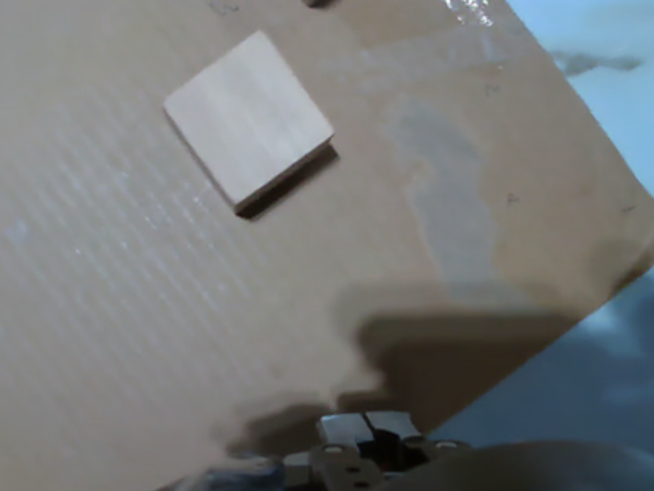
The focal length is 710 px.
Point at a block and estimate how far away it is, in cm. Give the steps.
Position in the image: (247, 117)
Opposite edges: (210, 67), (288, 174)
Apparent span = sqrt((288 - 210)**2 + (174 - 67)**2) = 132 px
Physical span ~ 5.1 cm
Depth = focal length * physical span / apparent span = 710 * 5.1 / 132 = 27.4 cm
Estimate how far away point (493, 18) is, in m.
0.326
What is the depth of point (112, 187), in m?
0.326
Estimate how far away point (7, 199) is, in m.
0.326
